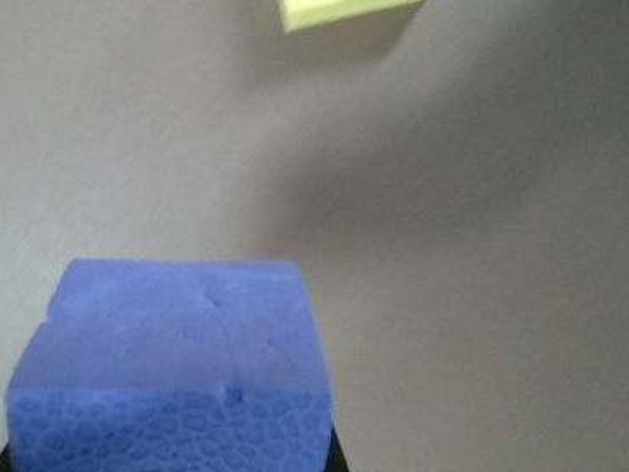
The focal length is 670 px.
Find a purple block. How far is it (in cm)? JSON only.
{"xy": [168, 397], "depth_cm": 11.4}
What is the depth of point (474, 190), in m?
0.284
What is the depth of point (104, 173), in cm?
29.7
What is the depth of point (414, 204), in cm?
28.7
